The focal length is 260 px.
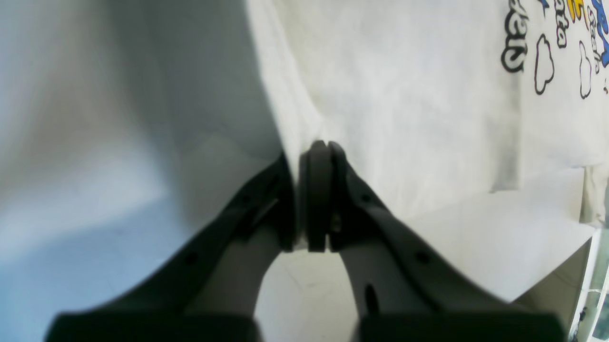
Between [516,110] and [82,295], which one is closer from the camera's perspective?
[82,295]

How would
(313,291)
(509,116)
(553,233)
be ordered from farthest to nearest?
(553,233) > (509,116) > (313,291)

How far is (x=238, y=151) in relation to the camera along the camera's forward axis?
0.363ft

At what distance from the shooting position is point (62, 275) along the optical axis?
0.307 feet

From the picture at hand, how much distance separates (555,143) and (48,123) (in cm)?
36.0

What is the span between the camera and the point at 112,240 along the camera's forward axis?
9.9cm

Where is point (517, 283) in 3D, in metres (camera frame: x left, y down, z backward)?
(-0.213, 0.112, -0.262)

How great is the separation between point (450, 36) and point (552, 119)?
0.158 metres

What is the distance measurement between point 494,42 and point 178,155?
0.217 metres

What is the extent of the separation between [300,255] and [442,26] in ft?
0.522

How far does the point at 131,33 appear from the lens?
8.9 centimetres

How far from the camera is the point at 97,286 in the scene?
9.9 cm

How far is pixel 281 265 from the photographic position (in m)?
0.123

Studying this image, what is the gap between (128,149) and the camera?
95mm

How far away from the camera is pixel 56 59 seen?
82mm

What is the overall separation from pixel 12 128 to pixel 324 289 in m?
0.139

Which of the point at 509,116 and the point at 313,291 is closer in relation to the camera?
the point at 313,291

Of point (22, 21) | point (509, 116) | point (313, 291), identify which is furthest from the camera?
point (509, 116)

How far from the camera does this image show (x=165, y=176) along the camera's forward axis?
0.102 meters

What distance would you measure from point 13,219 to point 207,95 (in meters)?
0.077

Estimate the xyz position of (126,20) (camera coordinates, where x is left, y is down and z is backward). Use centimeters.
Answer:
(6.3, -5.3, -8.8)

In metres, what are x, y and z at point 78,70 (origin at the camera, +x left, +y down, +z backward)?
(0.077, -0.034, -0.085)
